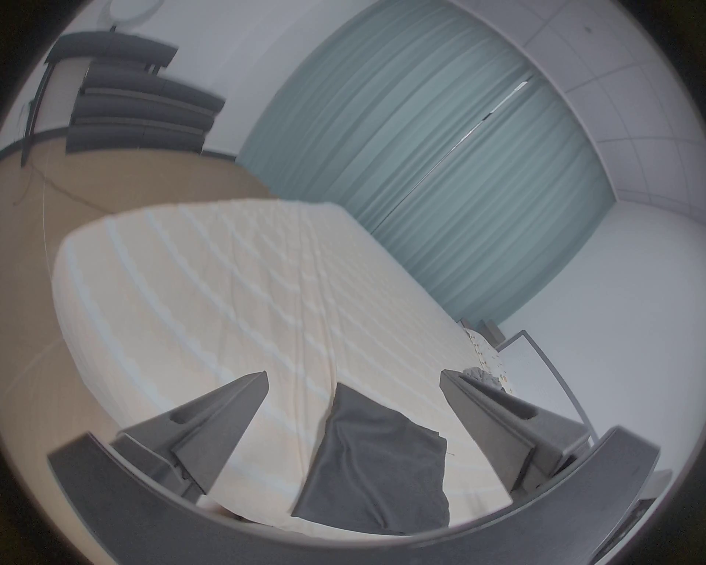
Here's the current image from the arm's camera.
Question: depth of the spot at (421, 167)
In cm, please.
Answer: 136.1 centimeters

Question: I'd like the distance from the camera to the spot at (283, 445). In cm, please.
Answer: 17.9 centimeters

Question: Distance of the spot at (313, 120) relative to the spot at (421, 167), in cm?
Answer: 104.9 centimeters

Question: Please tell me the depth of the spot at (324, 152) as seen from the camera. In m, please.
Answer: 1.472 meters

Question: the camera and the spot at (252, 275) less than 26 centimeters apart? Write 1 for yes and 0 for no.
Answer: 0

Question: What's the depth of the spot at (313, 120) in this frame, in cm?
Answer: 137.3 centimeters

